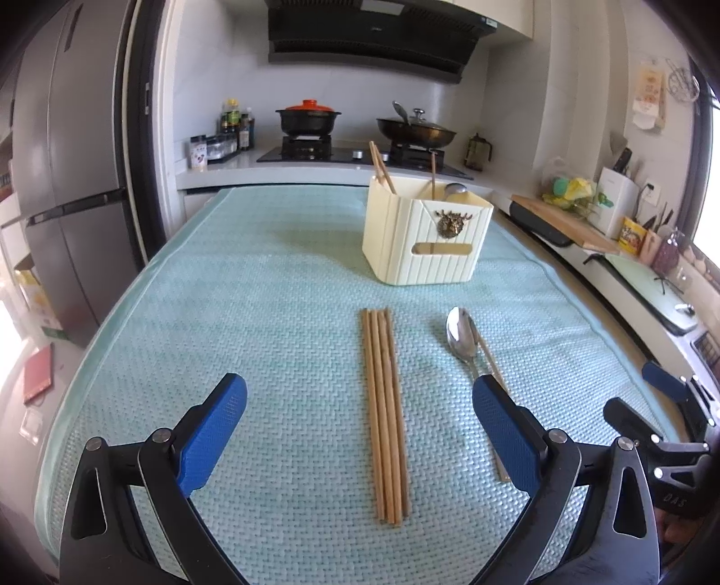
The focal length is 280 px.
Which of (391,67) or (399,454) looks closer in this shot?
(399,454)

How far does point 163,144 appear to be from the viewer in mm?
542

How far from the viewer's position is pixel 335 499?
15.5 centimetres

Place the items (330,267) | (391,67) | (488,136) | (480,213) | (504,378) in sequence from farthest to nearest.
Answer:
(488,136) → (391,67) → (330,267) → (480,213) → (504,378)

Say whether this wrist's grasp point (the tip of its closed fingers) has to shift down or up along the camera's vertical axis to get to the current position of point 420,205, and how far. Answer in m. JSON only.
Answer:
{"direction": "up", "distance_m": 0.143}

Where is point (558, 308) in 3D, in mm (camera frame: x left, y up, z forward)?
(-338, -17, 379)

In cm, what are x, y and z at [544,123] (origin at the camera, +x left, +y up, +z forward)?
(-71.1, 66.6, 72.0)

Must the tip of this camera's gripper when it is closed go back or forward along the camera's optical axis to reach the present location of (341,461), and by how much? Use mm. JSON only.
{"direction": "forward", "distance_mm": 51}

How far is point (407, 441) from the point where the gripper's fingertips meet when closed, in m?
0.114

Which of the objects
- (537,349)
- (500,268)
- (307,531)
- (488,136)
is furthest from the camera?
(488,136)

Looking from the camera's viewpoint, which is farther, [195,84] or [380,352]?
[195,84]

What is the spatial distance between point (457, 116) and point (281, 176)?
1003 millimetres

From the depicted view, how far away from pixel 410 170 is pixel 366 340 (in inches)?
28.16

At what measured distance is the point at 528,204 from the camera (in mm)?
637

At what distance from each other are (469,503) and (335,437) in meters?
0.118

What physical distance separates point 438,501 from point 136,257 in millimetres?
1021

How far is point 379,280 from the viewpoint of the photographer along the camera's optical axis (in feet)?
1.278

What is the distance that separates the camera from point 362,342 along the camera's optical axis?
0.946ft

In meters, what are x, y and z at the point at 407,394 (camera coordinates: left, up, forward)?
(-0.045, -0.087, 0.238)

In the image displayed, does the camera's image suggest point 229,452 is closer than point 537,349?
Yes

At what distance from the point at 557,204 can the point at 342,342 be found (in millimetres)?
987

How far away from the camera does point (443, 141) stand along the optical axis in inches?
35.11

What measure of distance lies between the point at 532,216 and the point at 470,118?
868 mm

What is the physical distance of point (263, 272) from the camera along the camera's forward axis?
37.6cm

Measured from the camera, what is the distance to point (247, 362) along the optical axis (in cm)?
25.0

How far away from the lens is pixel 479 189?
799mm

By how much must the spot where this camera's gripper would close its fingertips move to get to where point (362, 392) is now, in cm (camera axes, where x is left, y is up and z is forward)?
(-0.5, -4.9, 10.7)
